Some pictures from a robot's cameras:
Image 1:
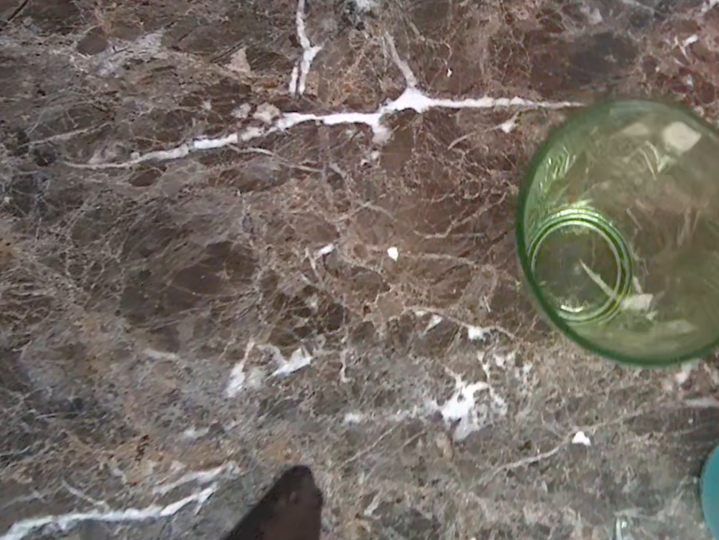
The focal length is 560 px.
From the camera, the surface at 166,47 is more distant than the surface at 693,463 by 9 centimeters.
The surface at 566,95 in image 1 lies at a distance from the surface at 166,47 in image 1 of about 24 centimeters.
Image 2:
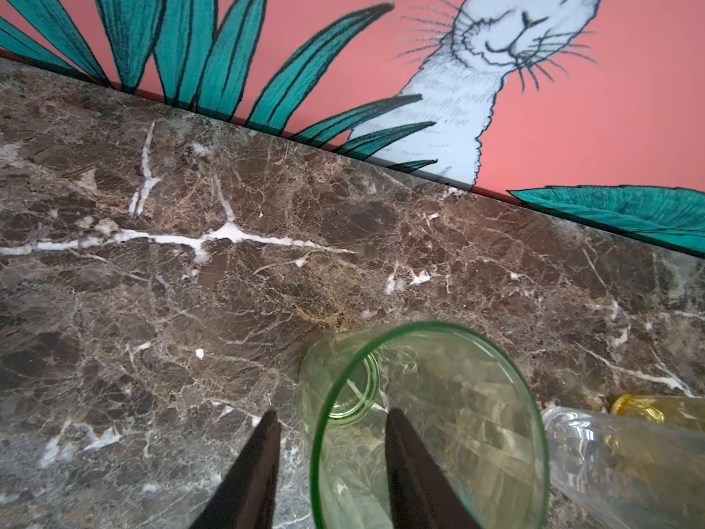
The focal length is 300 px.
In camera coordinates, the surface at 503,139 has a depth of 25 centimeters.
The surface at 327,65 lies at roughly 19 centimeters from the camera.
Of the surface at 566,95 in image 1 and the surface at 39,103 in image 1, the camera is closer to the surface at 566,95 in image 1.
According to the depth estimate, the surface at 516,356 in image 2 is 28 centimeters from the camera.
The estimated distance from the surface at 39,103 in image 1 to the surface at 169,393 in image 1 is 17 centimeters.
